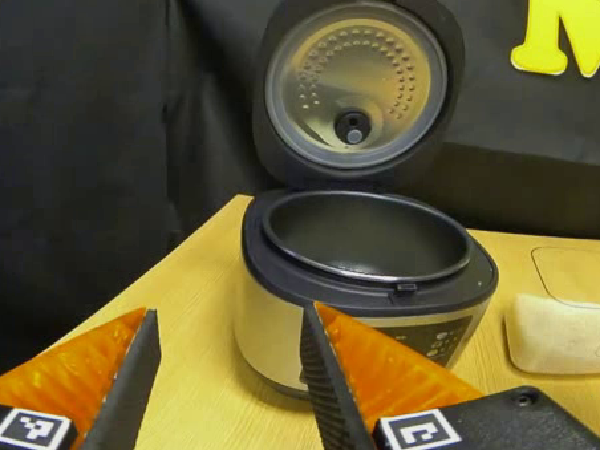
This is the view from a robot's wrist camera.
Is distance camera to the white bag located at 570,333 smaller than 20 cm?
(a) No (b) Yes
a
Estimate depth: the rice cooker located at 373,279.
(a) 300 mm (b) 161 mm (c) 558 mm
a
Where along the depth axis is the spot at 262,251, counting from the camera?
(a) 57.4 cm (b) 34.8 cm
b
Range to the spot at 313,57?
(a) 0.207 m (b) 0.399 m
b
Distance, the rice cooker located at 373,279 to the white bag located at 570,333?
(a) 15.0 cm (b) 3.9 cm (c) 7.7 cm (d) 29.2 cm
d
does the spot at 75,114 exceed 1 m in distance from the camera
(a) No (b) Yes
a
